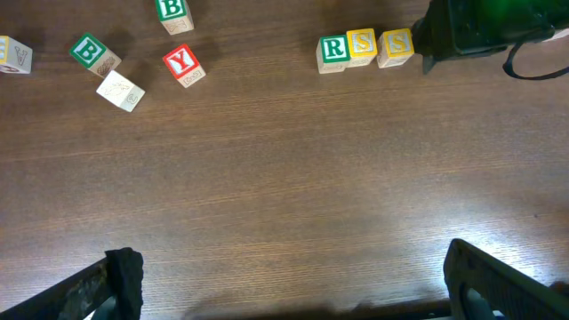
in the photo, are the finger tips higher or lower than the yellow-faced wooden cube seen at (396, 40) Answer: Lower
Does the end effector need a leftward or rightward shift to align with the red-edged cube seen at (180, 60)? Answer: Left
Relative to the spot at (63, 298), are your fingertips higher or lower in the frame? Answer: Higher
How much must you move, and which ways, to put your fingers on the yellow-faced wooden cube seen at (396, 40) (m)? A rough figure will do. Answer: Right: 0.12 meters, up: 0.05 meters and forward: 0.27 meters
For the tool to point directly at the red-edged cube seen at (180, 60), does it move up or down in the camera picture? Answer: Up
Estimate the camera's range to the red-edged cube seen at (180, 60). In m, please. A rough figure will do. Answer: 0.31 meters
